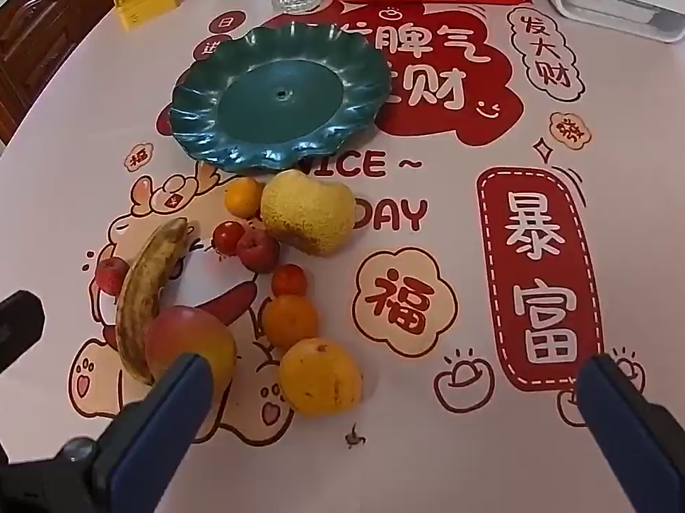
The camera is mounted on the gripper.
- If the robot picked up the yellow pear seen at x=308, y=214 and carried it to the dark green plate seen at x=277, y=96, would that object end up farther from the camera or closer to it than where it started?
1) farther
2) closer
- 1) farther
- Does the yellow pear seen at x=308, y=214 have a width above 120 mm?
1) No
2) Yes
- 1) No
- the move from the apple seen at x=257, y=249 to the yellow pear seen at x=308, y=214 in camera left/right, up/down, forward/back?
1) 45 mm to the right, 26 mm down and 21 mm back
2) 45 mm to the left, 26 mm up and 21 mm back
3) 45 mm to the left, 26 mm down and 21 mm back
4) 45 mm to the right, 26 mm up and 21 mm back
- 4) 45 mm to the right, 26 mm up and 21 mm back
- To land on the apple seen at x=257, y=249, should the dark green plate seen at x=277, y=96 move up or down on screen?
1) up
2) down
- 2) down
